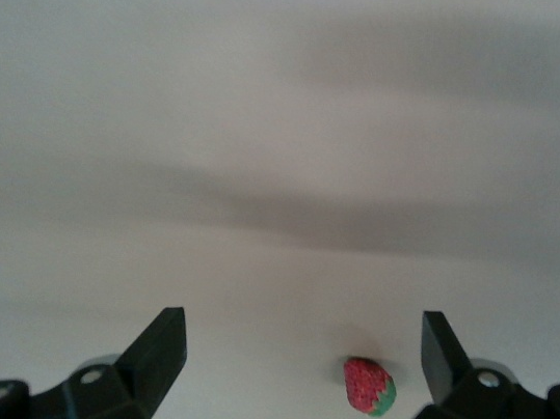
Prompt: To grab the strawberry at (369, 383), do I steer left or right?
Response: Right

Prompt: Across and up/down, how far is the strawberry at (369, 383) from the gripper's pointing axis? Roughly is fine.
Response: 4 cm right; 10 cm down

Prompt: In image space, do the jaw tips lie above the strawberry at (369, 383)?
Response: Yes

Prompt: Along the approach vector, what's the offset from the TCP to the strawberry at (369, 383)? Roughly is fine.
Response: ~10 cm

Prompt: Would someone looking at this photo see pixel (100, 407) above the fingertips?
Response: No

